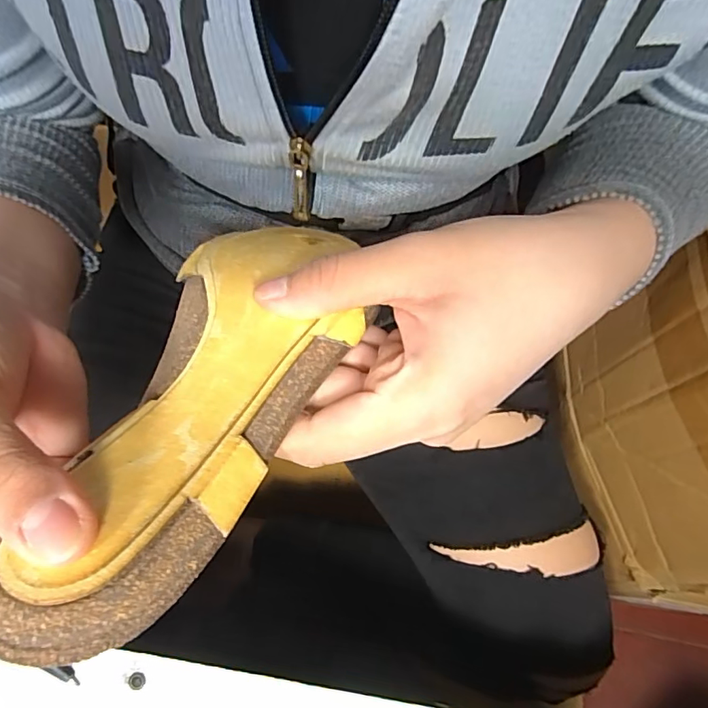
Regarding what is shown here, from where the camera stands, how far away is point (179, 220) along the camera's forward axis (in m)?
0.362

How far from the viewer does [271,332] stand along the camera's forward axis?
0.187m

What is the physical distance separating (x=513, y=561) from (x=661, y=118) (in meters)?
0.310

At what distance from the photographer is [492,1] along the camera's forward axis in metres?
0.181

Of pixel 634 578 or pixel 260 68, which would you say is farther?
pixel 634 578

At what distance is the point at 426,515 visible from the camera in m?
0.443

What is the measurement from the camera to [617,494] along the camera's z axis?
497 millimetres

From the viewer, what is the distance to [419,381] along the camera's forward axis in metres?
0.162

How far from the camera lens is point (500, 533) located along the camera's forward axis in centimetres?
42.2

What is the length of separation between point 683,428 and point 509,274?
313 millimetres

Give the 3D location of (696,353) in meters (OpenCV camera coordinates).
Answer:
(0.231, 0.006, 0.389)

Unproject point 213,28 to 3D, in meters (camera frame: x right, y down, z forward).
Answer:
(-0.047, -0.103, 0.182)

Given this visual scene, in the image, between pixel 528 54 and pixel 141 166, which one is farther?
pixel 141 166

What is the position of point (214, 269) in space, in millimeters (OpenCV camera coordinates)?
(-59, -33, 214)

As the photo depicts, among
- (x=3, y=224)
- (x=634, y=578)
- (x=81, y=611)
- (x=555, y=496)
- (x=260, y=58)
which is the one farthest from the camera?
(x=634, y=578)

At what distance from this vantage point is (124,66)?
7.88 inches

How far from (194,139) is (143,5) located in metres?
0.050

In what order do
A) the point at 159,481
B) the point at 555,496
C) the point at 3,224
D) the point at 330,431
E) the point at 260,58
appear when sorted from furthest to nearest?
the point at 555,496 > the point at 3,224 > the point at 260,58 > the point at 330,431 > the point at 159,481

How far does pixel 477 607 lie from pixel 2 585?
1.313 feet

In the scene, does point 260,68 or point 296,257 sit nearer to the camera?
point 260,68

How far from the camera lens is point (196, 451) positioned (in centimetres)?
14.5

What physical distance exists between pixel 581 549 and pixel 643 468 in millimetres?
87

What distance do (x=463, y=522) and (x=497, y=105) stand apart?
0.322m
